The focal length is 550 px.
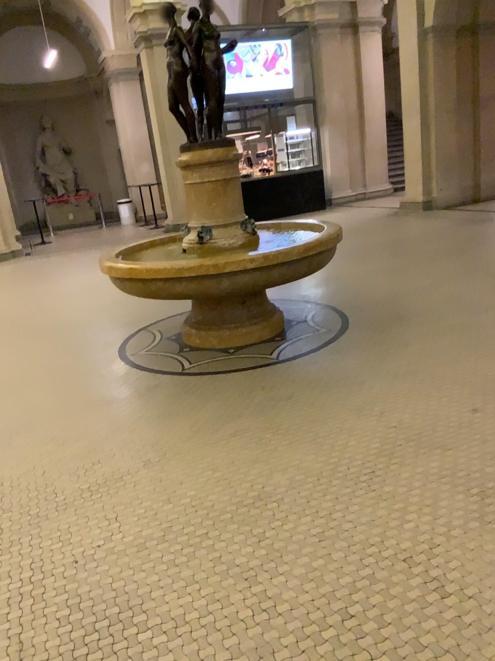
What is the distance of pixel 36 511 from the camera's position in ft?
8.11

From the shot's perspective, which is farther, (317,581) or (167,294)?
(167,294)

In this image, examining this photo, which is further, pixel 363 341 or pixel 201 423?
pixel 363 341

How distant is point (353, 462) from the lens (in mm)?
2525

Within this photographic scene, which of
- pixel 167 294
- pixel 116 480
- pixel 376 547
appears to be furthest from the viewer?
pixel 167 294

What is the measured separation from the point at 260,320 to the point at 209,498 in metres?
2.21

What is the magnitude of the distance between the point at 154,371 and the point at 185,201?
55.0 inches

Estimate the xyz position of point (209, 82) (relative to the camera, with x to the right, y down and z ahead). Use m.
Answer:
(-0.29, -1.85, 4.21)

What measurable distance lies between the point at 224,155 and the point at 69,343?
215 centimetres

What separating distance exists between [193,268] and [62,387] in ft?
4.22

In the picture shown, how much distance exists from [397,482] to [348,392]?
37.7 inches

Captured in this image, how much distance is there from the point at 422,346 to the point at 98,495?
7.81 feet

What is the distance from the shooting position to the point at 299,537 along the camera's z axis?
208cm

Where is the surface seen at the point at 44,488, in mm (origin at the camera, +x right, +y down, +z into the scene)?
(-980, 796, 2654)

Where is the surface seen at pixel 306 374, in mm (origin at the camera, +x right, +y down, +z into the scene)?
(397, 335, 3596)

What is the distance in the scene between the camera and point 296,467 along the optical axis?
2.55 metres

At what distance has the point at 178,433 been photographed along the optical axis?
3029 millimetres

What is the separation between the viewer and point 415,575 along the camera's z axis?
71.8 inches

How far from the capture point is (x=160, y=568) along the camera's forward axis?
6.60 ft

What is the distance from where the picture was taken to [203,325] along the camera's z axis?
14.5ft

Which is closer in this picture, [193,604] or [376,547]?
[193,604]

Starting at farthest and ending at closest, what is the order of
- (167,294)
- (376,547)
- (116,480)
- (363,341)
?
(363,341) → (167,294) → (116,480) → (376,547)

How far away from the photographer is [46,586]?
78.9 inches
